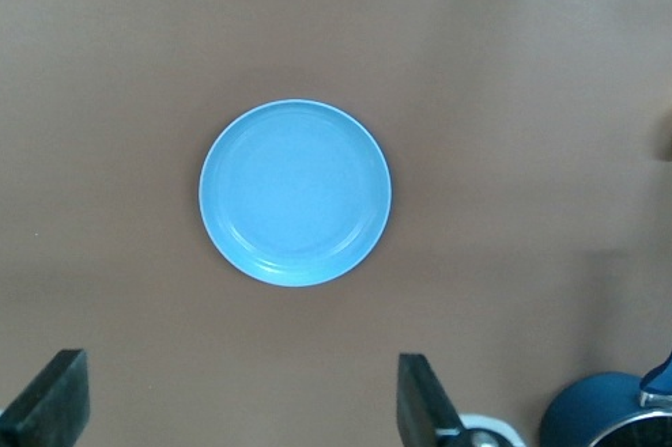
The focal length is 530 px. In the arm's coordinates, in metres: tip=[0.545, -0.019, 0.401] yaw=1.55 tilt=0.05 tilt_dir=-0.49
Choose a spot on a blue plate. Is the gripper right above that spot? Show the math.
Blue plate: pixel (295, 178)
Going straight down, the gripper lands at: (277, 170)
Offset right in the image ≈ 0.019 m
Offset up in the image ≈ -0.010 m
Image right, in the arm's axes = (cos(yaw), sin(yaw)) = (cos(1.55), sin(1.55)) = (0.021, 1.000)
Image up, in the arm's axes = (-sin(yaw), cos(yaw)) = (-1.000, 0.021)
Move = offset right × image right + offset up × image up = 0.019 × (0.021, 1.000) + (-0.010) × (-1.000, 0.021) = (0.010, 0.019) m
Goal = tip + move = (0.545, -0.019) + (0.010, 0.019) = (0.555, 0.000) m
Length of the move = √(0.010² + 0.019²) = 0.021 m
Lined up (within 0.02 m)? 0.021 ≥ 0.02, so no
